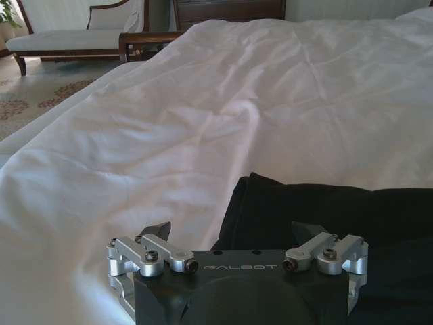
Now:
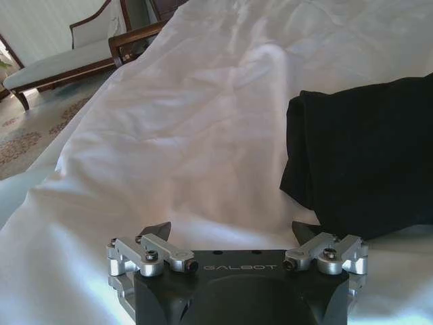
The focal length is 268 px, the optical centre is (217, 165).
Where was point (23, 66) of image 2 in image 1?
[32, 32]
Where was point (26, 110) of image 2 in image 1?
[22, 76]
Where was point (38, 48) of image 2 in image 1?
[52, 19]
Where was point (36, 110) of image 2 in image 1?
[33, 78]
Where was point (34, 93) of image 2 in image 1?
[36, 61]
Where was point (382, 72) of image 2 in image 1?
[340, 167]
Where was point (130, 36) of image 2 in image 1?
[143, 37]
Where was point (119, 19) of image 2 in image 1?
[139, 15]
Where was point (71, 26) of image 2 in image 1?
[91, 8]
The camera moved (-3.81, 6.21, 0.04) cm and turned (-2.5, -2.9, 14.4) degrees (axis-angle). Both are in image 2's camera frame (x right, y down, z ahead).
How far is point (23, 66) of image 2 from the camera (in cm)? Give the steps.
Match in image 1: (32, 32)
Lens distortion: small
With the camera's turn undone = (32, 32) rotated by (2.5, 2.9, -14.4) degrees = (20, 70)
Disparity in y = 70 - 66 = 4 px, too small to triangulate
Depth by eye ≈ 358.1 cm
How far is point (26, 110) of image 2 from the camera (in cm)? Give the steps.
Match in image 1: (22, 76)
Lens distortion: small
With the camera's turn undone = (22, 76) rotated by (2.5, 2.9, -14.4) degrees = (23, 115)
Disparity in y = 115 - 110 = 5 px, too small to triangulate
Depth by eye ≈ 309.5 cm
